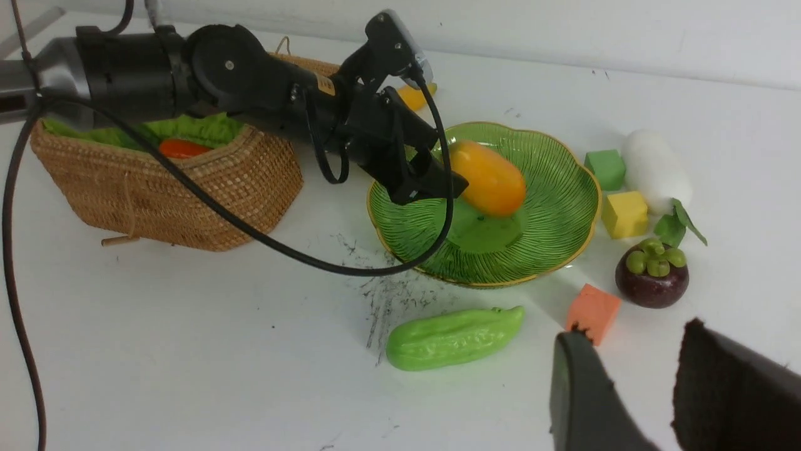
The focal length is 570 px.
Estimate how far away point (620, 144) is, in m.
0.71
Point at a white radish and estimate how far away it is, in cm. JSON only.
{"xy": [658, 177], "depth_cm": 59.5}
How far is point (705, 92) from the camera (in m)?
0.77
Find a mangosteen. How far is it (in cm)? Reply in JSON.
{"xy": [652, 274], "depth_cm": 51.8}
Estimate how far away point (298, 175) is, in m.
0.69
